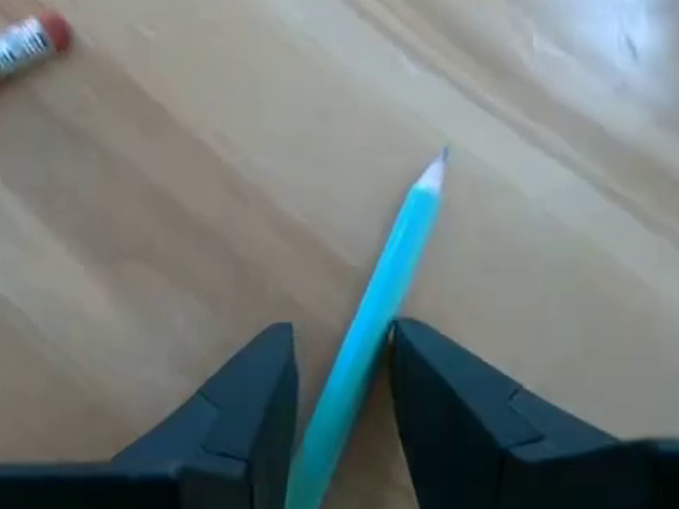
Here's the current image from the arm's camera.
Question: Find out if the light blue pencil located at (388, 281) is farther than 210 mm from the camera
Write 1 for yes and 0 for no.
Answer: 0

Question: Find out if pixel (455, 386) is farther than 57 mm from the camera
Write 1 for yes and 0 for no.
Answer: 1

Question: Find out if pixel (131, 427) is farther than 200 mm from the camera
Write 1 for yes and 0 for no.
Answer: 0

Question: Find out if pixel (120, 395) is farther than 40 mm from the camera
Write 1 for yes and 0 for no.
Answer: 1

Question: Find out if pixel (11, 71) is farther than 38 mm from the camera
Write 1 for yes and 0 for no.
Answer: 1

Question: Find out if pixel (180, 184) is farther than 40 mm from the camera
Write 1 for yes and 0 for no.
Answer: 1

